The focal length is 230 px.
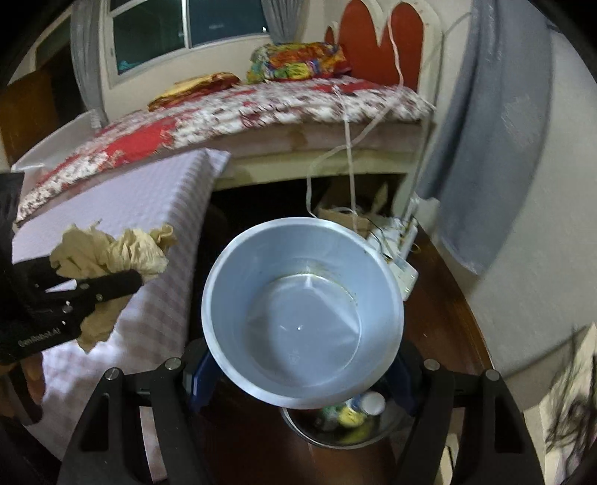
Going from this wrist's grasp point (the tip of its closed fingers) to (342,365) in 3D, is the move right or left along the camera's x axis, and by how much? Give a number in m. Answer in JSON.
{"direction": "right", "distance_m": 0.020}

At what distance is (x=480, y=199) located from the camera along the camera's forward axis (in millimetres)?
326

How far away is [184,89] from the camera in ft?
2.843

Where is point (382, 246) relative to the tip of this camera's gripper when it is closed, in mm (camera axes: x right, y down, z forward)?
(305, -74, 693)

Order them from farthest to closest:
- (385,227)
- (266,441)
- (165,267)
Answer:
(385,227) → (266,441) → (165,267)

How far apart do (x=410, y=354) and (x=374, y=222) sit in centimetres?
88.0

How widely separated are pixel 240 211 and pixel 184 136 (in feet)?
1.612

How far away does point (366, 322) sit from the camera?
0.353ft

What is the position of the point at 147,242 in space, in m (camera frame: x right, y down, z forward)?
(-0.115, -0.011, 0.143)

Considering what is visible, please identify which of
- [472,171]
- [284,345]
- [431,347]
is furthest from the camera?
[431,347]

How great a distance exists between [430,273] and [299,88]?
0.915 metres

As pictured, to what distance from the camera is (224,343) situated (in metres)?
0.086

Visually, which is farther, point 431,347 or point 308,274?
point 431,347

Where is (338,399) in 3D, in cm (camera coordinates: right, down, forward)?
(1.4, 5.3, 7.2)

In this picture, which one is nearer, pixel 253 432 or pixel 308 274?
pixel 308 274

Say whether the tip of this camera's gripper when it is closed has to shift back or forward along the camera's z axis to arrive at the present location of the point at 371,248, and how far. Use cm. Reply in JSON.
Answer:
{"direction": "back", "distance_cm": 2.8}

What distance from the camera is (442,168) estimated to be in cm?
45.6

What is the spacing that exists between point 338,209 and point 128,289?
77.5 centimetres

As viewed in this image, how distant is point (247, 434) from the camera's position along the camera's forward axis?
45.4 cm

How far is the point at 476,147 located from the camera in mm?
306

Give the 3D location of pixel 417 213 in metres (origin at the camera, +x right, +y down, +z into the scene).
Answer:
(0.483, -0.178, 0.854)

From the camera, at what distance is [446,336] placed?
0.604 metres

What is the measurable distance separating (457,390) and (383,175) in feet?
3.073

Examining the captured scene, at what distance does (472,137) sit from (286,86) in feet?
2.883

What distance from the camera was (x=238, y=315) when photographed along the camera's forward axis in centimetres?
11.1

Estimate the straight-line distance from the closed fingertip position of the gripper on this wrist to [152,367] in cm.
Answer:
20.9

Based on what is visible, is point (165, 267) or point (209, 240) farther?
point (209, 240)
